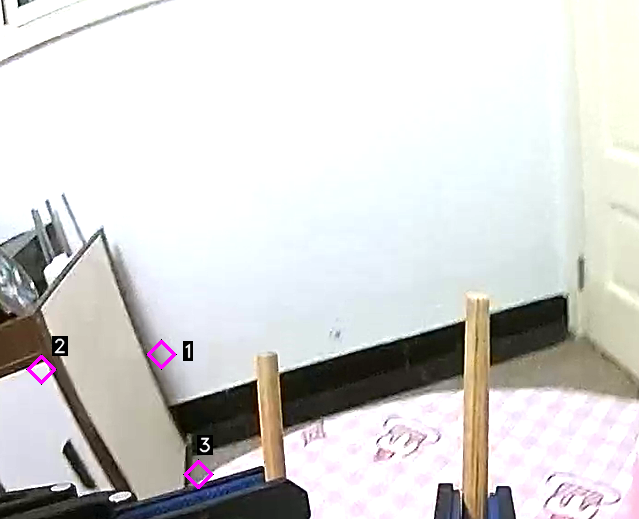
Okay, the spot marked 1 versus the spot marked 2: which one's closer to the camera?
the spot marked 2

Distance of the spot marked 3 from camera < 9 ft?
yes

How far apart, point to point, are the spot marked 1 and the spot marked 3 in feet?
1.2 ft

